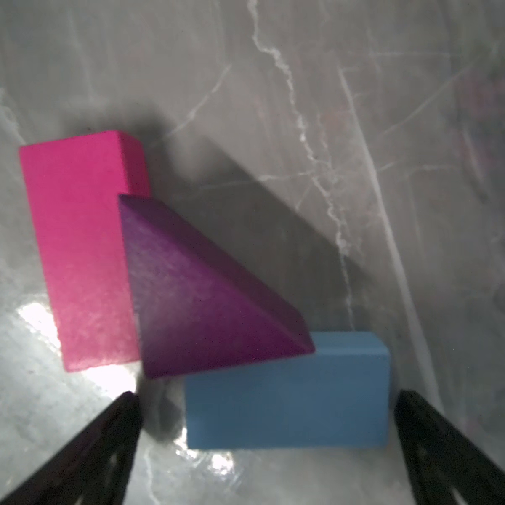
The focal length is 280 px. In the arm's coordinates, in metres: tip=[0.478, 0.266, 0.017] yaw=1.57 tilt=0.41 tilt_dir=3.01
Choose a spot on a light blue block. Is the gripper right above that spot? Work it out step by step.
Light blue block: at (314, 400)
Going straight down, the gripper lands at: (267, 413)
Offset right in the picture ≈ 0.012 m
Offset up in the picture ≈ 0.012 m
Picture right, in the arm's axes = (cos(yaw), sin(yaw)) = (cos(1.57), sin(1.57)) = (0.001, 1.000)
Picture up, in the arm's axes = (-sin(yaw), cos(yaw)) = (-1.000, 0.001)
Move = offset right × picture right + offset up × picture up = 0.012 × (0.001, 1.000) + 0.012 × (-1.000, 0.001) = (-0.012, 0.012) m
Goal = tip + move = (0.478, 0.266) + (-0.012, 0.012) = (0.466, 0.278) m
Length of the move = √((-0.012)² + 0.012²) = 0.017 m
Lined up (within 0.02 m)? 0.017 < 0.02, so yes
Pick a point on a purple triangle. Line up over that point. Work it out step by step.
Purple triangle: at (213, 320)
Going straight down, the gripper lands at: (267, 413)
Offset right in the picture ≈ -0.015 m
Offset up in the picture ≈ 0.037 m
Picture right, in the arm's axes = (cos(yaw), sin(yaw)) = (cos(1.57), sin(1.57)) = (0.001, 1.000)
Picture up, in the arm's axes = (-sin(yaw), cos(yaw)) = (-1.000, 0.001)
Move = offset right × picture right + offset up × picture up = -0.015 × (0.001, 1.000) + 0.037 × (-1.000, 0.001) = (-0.037, -0.015) m
Goal = tip + move = (0.478, 0.266) + (-0.037, -0.015) = (0.441, 0.251) m
Length of the move = √((-0.037)² + (-0.015)²) = 0.040 m
Lined up to begin with (within 0.02 m)? 0.040 ≥ 0.02, so no
